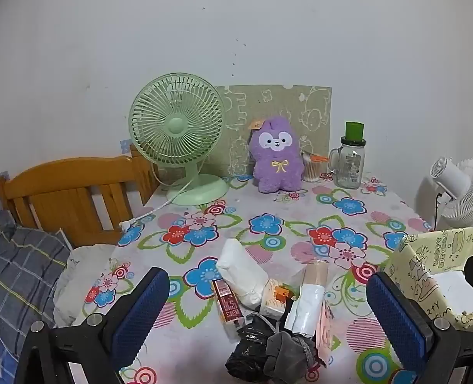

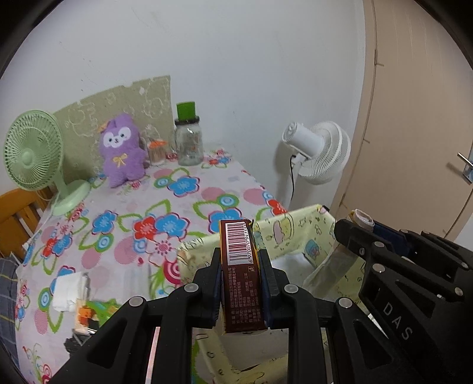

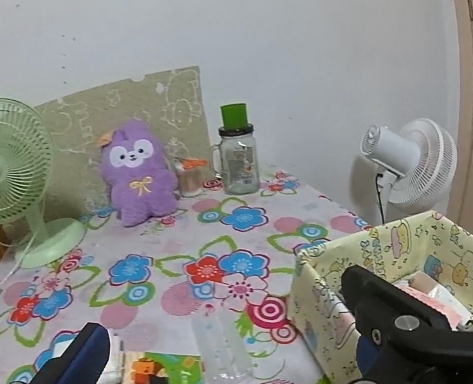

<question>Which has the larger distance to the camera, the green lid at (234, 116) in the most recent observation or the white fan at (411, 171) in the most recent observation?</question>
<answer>The white fan</answer>
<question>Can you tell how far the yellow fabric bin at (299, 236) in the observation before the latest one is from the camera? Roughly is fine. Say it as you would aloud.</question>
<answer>Ten inches</answer>
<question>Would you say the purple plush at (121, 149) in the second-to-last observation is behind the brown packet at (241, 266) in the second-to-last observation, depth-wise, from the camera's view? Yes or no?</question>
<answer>Yes</answer>
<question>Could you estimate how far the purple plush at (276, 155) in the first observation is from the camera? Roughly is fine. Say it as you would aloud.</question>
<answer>Twenty-four inches</answer>
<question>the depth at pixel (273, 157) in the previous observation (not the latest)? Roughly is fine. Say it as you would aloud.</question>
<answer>Thirty-three inches</answer>
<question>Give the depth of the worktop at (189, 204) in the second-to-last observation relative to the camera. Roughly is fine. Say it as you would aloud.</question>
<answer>Fifteen inches</answer>
